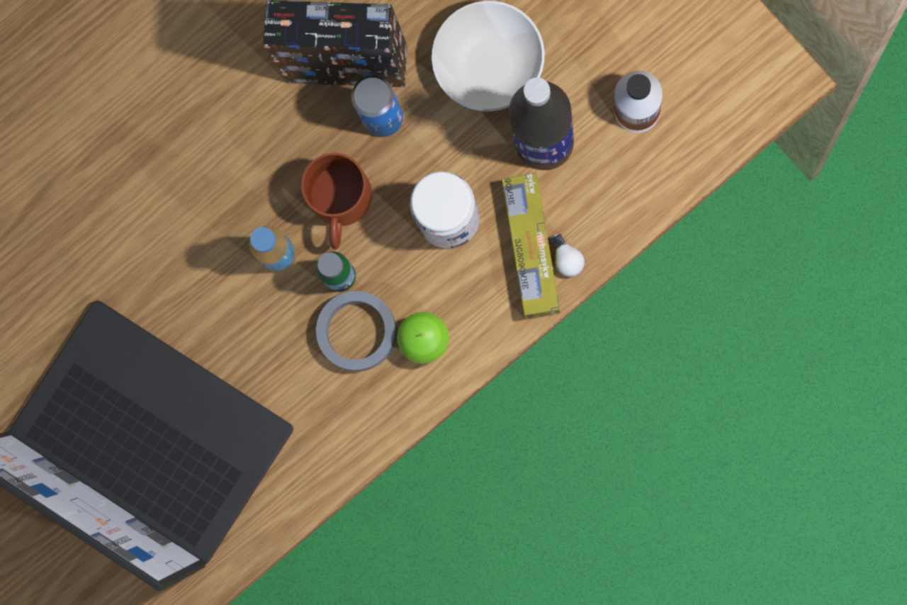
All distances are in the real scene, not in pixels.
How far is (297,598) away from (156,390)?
2.854 ft

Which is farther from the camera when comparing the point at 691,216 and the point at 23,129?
the point at 691,216

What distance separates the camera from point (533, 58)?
278.8 cm

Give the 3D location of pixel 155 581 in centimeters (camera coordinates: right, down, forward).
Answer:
(-35.4, 33.1, 256.3)

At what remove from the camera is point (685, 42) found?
2.80 meters

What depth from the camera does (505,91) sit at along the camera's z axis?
279.9 centimetres

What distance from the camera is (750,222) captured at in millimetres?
3579

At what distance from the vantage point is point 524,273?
273.7 centimetres

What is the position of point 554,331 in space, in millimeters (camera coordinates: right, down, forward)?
(168, 49, 3580)

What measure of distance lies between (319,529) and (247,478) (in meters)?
0.82

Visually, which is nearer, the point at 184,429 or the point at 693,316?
the point at 184,429

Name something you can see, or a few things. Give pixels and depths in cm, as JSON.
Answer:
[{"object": "box", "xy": [531, 246], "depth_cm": 274.1}, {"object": "bottle", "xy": [638, 101], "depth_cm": 267.0}]

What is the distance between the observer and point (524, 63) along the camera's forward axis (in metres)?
2.80

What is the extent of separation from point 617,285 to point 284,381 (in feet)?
3.11

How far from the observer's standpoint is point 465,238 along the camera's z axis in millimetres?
2752

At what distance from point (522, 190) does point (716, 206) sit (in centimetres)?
90.6

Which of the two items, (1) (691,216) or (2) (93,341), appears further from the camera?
(1) (691,216)

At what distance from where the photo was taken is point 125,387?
2784 millimetres
